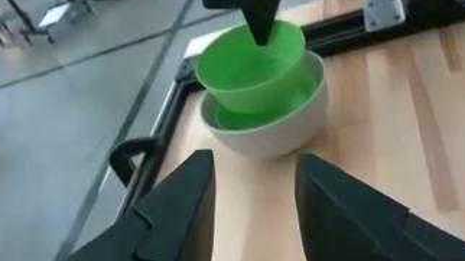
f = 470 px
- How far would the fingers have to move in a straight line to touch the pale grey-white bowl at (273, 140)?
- Distance is 37.7 centimetres.
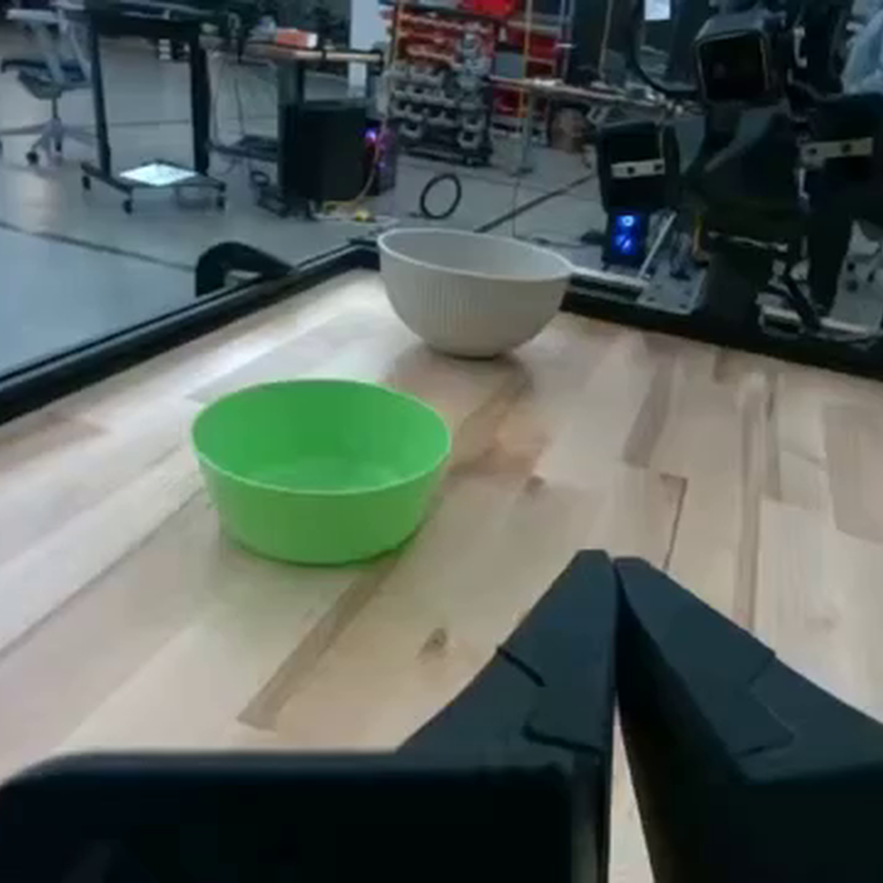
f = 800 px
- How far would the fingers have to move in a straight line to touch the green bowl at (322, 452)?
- Distance is 34.2 centimetres.
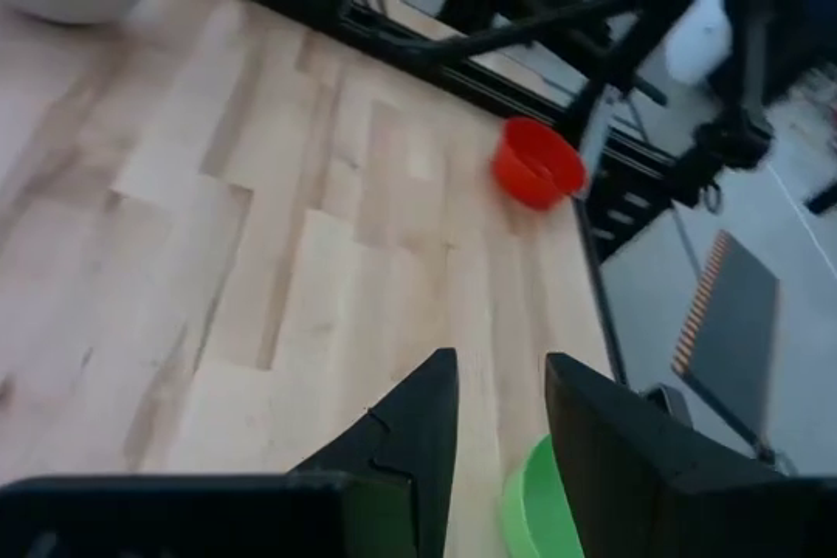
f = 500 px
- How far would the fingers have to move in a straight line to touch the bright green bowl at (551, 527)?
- Distance is 30.7 centimetres.
